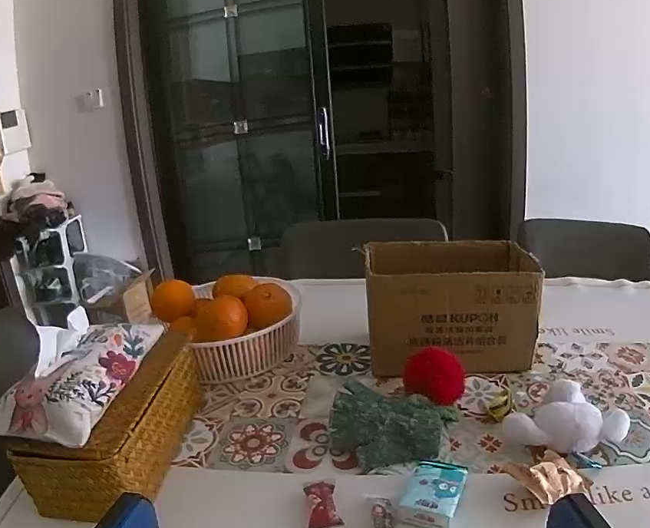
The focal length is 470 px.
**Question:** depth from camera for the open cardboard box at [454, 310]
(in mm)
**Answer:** The open cardboard box at [454, 310] sits about 587 millimeters away.

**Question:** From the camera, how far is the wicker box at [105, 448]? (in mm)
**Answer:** I'd say 395 millimeters.

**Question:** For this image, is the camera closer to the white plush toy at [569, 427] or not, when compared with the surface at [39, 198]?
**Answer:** Yes

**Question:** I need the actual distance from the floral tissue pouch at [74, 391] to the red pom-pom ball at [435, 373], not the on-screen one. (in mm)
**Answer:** Around 398 millimeters, point to point.

